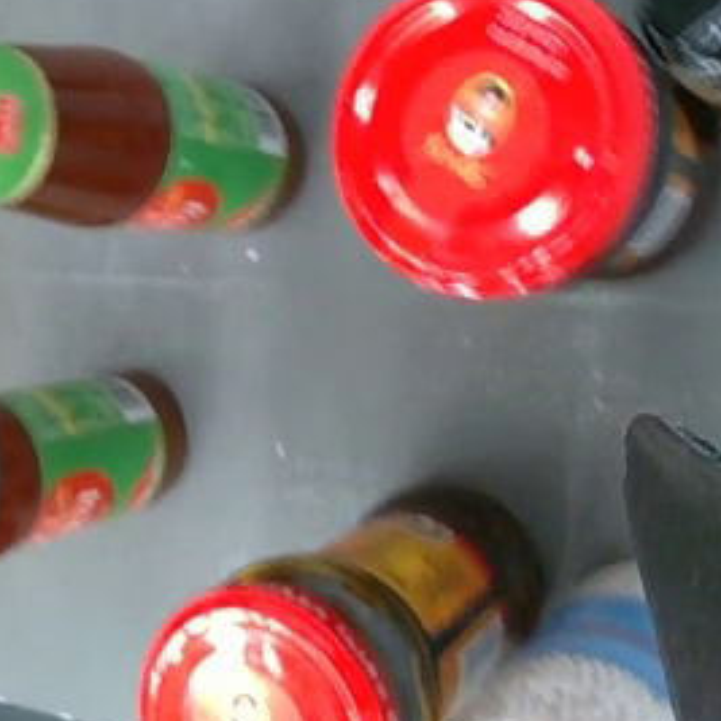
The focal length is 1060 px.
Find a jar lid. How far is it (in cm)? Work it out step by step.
Position in the image: (500, 133)
Edges: (377, 249), (610, 16)
Apparent size = √((610 − 377)² + (249 − 16)²) = 330 px
Physical size ≈ 6.5 cm
Depth = focal length × physical size ÷ apparent size = 1060 × 6.5 ÷ 330 = 20.9 cm
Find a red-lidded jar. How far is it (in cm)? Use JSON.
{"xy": [309, 676], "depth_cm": 22.9}
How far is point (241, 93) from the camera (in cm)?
35.4
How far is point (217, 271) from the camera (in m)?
0.397
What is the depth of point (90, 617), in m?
0.430
